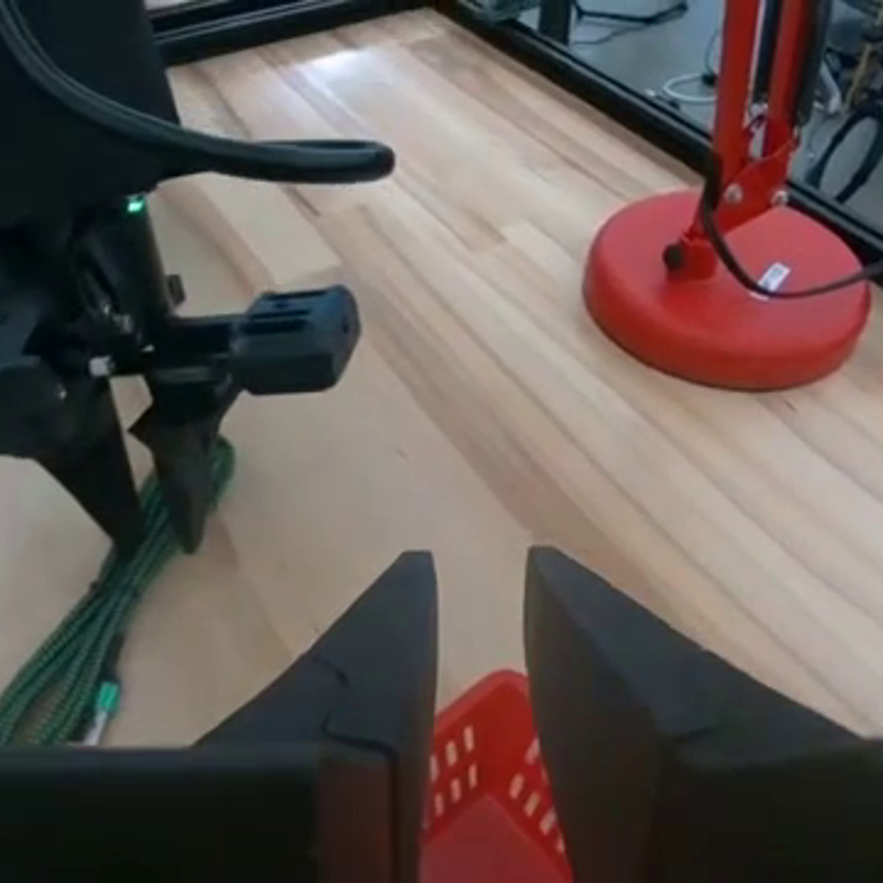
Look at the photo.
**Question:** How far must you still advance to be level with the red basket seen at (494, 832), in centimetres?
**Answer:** Along the gripper's pointing direction, the red basket seen at (494, 832) lies ahead of the fingertips by 9.8 centimetres.

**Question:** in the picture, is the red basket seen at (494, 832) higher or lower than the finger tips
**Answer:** The red basket seen at (494, 832) is lower in the picture.

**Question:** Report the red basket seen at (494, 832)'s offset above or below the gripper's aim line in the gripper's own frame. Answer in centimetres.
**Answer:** For the arm to point straight at the red basket seen at (494, 832), its up/down shift in the gripper frame is 14.9 centimetres down.

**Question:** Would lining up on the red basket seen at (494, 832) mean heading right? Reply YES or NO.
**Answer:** YES.

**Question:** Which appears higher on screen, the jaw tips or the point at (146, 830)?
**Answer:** The jaw tips are higher in the 2D image.

